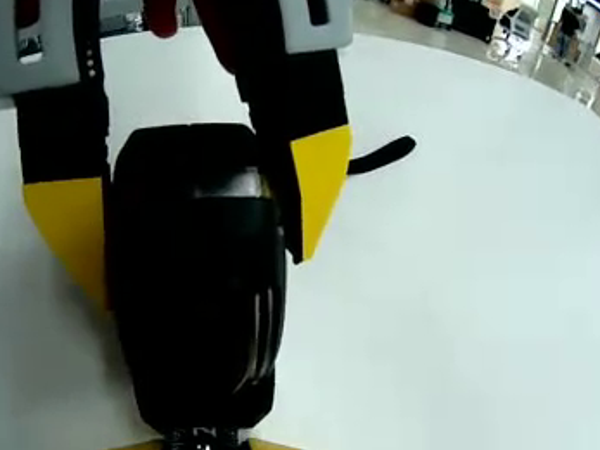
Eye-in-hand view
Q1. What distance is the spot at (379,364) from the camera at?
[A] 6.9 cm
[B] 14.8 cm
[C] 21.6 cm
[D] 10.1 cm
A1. [B]

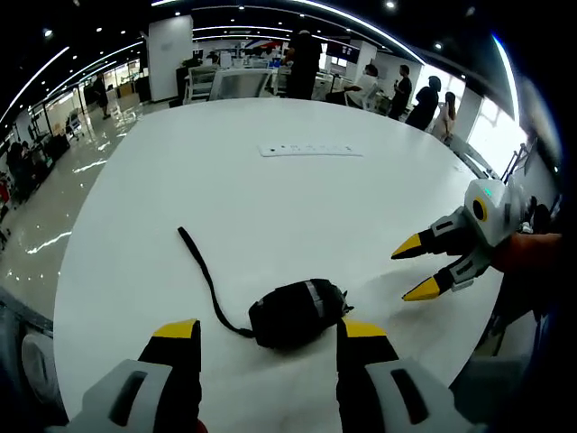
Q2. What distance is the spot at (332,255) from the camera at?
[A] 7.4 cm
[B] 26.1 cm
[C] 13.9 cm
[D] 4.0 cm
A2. [B]

